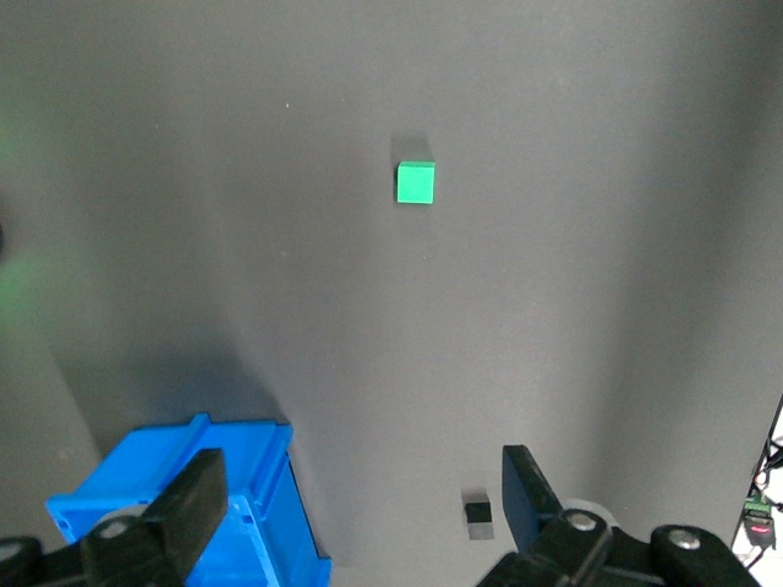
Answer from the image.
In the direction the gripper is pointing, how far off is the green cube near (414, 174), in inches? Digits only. 12.2
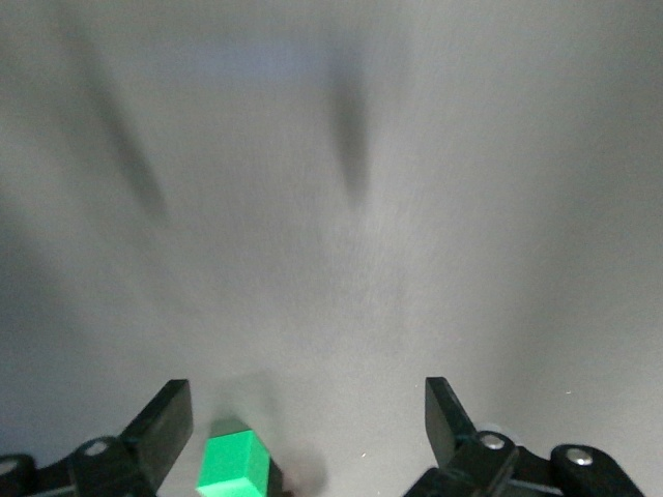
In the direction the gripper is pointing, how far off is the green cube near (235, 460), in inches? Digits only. 3.5
